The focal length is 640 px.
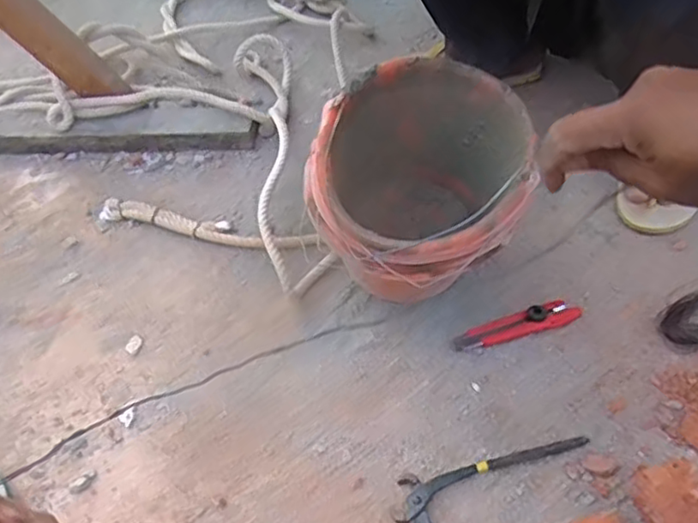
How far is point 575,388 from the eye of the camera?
706 millimetres

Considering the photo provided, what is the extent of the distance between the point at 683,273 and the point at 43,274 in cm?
81.3

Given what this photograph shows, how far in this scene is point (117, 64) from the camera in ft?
3.377

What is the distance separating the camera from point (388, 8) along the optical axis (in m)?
1.071

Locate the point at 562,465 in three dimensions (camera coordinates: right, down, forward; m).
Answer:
(0.215, 0.205, 0.647)

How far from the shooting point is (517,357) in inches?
28.63

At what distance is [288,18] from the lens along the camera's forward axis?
3.369 ft

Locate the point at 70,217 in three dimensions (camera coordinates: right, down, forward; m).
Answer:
(-0.390, -0.062, 0.901)

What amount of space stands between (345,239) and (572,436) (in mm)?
324

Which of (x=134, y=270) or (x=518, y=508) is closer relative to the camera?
(x=518, y=508)

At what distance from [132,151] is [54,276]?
0.217m

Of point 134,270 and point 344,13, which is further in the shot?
point 344,13

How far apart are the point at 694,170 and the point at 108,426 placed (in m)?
0.640

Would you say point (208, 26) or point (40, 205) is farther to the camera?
point (208, 26)

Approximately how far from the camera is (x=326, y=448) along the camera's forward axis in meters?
0.700

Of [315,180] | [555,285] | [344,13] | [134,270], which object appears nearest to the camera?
[315,180]

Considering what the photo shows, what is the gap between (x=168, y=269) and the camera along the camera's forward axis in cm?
84.1

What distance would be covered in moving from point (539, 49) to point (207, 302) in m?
0.592

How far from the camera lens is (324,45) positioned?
0.989 metres

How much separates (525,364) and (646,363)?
0.443ft

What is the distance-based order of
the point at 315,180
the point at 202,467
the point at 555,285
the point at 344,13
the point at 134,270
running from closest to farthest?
1. the point at 315,180
2. the point at 202,467
3. the point at 555,285
4. the point at 134,270
5. the point at 344,13

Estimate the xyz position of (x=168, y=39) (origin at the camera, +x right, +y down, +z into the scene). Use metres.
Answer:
(-0.299, -0.367, 1.065)

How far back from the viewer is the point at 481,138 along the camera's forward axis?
71.8 cm
